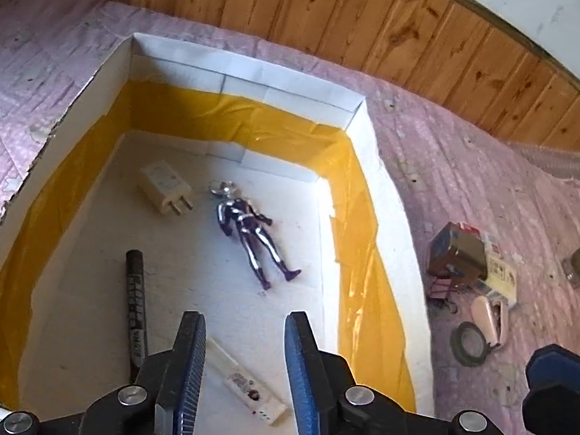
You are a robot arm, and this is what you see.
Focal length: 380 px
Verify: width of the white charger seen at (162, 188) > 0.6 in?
yes

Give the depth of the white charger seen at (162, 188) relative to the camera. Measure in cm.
32.8 cm

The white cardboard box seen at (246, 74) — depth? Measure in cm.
32.1 cm

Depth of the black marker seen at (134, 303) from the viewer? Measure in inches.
10.4 in

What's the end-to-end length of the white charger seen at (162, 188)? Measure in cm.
5.3 cm

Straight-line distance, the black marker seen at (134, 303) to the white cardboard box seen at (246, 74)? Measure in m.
0.215 m

